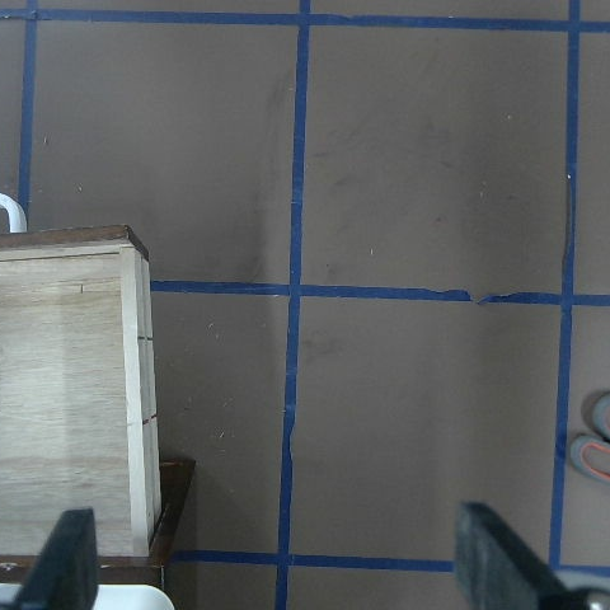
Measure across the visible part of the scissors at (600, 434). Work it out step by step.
Actual span ≈ 7.2 cm
Edges: (600, 398), (600, 481)
Span in pixels = 481 − 398 = 83 px
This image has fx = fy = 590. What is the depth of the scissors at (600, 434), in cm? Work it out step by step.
Depth = focal length × actual span / span in pixels = 590 × 7.2 / 83 = 51.2 cm
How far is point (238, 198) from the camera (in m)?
0.523
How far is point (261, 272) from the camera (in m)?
0.523
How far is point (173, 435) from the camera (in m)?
0.526
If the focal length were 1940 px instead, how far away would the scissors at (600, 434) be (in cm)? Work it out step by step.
Depth = focal length × actual span / span in pixels = 1940 × 7.2 / 83 = 168.3 cm
